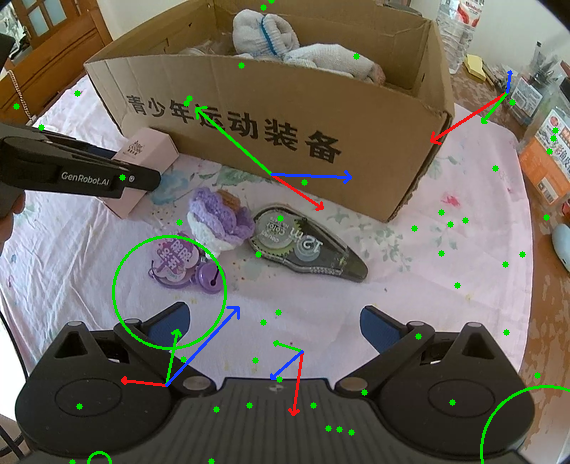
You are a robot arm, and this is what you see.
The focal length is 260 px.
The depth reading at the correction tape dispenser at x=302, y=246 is 173 millimeters.
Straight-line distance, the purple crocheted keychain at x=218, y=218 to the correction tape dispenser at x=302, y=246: 58 millimeters.
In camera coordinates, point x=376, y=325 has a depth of 114 millimeters.
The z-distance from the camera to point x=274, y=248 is 176 millimeters.
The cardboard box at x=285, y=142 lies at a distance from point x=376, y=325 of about 121 millimeters.
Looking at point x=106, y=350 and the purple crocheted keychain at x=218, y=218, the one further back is the purple crocheted keychain at x=218, y=218.
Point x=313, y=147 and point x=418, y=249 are 107 millimeters apart.
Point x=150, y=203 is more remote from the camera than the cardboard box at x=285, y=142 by 44 millimeters.
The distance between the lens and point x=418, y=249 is 178 millimeters.
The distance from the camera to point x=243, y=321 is 164 millimeters.
